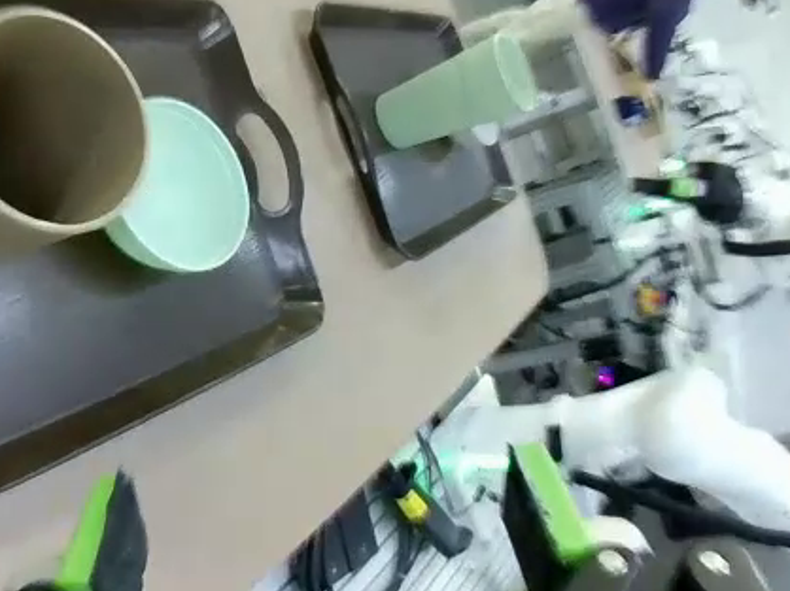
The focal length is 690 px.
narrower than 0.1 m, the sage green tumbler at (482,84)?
yep
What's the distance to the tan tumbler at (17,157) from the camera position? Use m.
0.321 m.
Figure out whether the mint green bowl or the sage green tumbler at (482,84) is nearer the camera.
The mint green bowl, I think.
